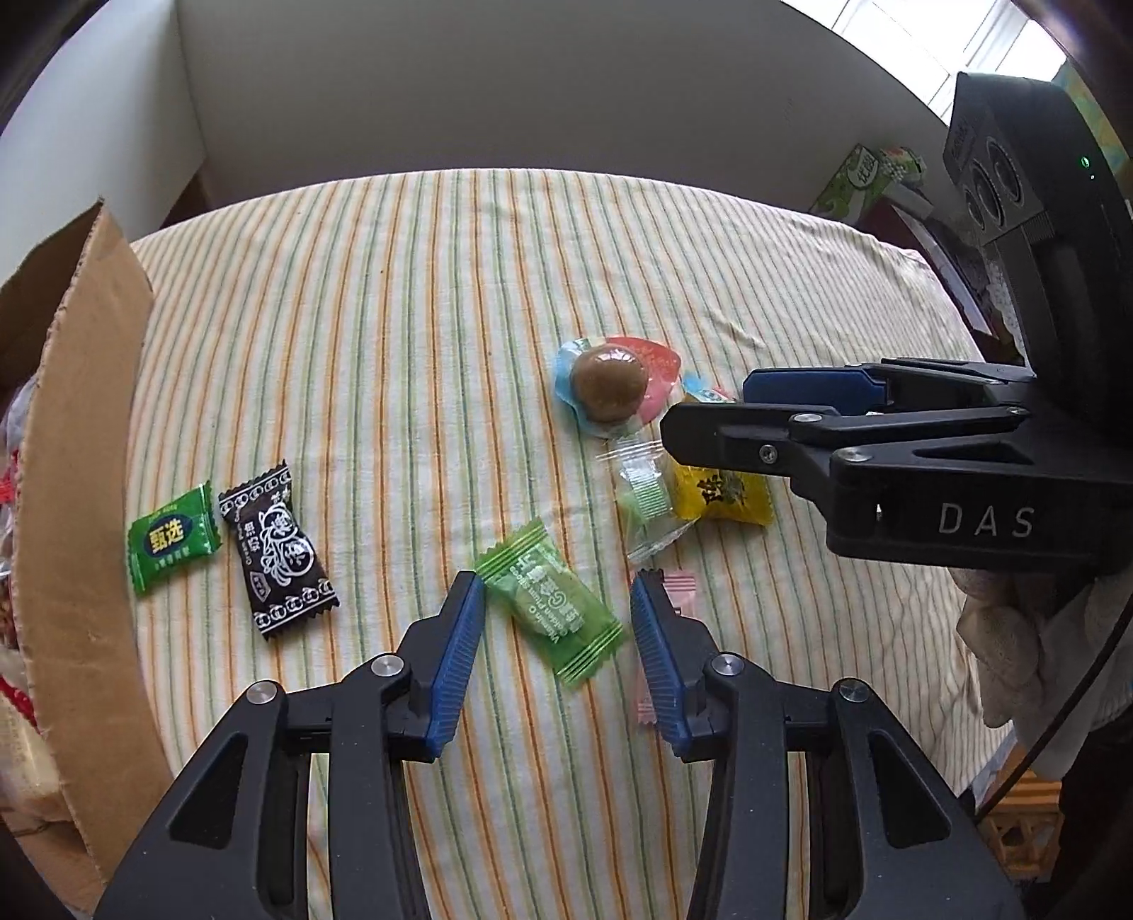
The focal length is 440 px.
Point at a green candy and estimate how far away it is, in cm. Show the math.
Pixel: (564, 621)
Endpoints: (504, 539), (600, 664)
Size in the image = √((600 − 504)² + (664 − 539)²) = 158 px
Real size ≈ 4.7 cm
Distance = focal length × real size / size in the image = 440 × 4.7 / 158 = 13.1 cm
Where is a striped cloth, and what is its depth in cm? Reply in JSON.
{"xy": [367, 333], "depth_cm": 14.3}
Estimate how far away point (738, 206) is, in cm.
22.8
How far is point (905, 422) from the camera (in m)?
0.066
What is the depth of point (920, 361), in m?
0.111
